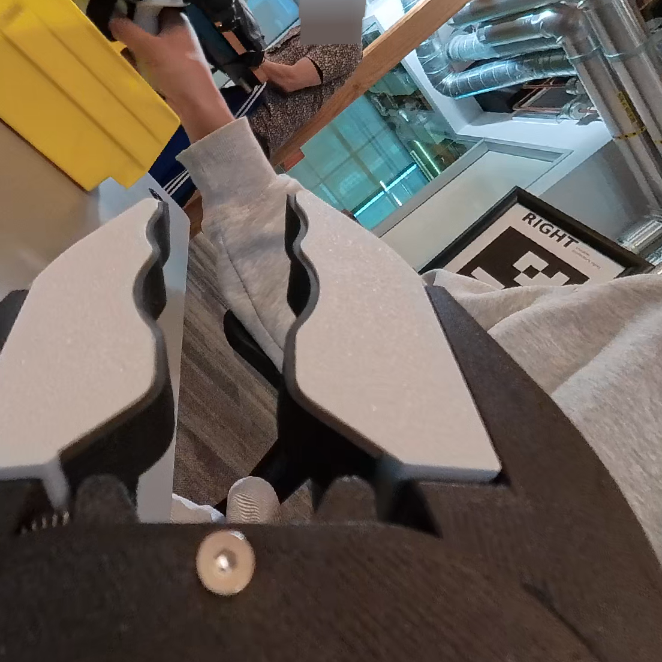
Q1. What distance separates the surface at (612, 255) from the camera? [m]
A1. 0.868

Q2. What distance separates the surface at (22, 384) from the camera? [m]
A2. 0.069

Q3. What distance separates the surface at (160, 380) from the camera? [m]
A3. 0.074

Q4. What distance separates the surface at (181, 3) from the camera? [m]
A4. 0.352

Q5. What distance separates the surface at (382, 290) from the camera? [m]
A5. 0.097

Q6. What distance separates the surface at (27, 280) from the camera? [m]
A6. 0.225

